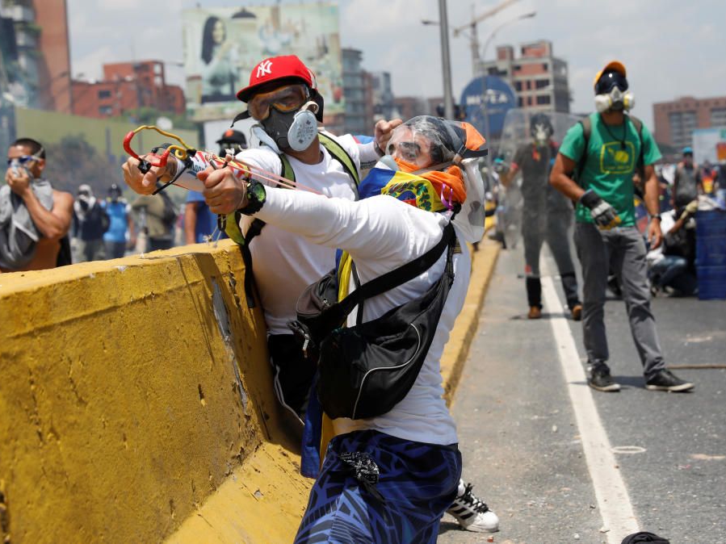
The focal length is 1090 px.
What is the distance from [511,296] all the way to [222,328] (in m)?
10.6

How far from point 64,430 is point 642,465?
12.1ft

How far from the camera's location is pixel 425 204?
3.20m

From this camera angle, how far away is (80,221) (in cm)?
1996

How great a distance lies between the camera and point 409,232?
3066 mm

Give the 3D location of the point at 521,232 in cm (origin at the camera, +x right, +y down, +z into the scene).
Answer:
(187, -47, 1291)

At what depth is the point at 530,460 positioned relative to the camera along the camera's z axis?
5.80 meters

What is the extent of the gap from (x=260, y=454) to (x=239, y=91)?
1.42 metres

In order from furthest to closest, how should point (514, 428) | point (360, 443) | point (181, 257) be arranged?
point (514, 428) > point (181, 257) > point (360, 443)

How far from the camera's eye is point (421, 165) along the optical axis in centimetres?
333

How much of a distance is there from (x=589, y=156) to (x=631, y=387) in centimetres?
163

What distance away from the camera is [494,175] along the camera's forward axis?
31.9m

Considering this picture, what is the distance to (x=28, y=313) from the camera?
8.54ft

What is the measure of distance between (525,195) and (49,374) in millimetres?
10316

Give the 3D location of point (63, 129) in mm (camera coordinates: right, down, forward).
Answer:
(-19314, -9189, 70088)

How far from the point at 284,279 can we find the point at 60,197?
2.91 meters

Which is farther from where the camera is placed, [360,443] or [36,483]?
[360,443]

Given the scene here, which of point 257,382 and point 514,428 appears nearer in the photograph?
point 257,382

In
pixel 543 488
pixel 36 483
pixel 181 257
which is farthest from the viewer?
pixel 543 488

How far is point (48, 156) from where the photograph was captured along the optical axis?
228ft

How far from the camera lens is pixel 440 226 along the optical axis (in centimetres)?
319

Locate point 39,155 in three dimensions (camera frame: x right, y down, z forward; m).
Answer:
(-2.01, -0.73, 6.76)

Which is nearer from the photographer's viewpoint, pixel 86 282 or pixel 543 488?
pixel 86 282
